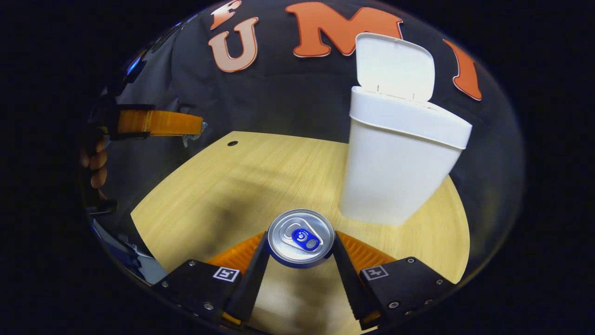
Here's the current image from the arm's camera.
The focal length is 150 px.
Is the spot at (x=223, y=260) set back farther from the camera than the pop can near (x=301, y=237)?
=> no
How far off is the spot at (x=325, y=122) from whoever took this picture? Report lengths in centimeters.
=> The camera is 52.6 centimeters from the spot at (x=325, y=122).
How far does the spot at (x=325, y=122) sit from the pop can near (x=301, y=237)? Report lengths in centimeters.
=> About 49.9 centimeters.
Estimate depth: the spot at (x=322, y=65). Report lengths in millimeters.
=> About 341 millimeters.
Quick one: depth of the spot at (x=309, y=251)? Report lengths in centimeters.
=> It's about 11.3 centimeters away.
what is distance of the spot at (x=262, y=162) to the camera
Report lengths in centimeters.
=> Its depth is about 49.9 centimeters.
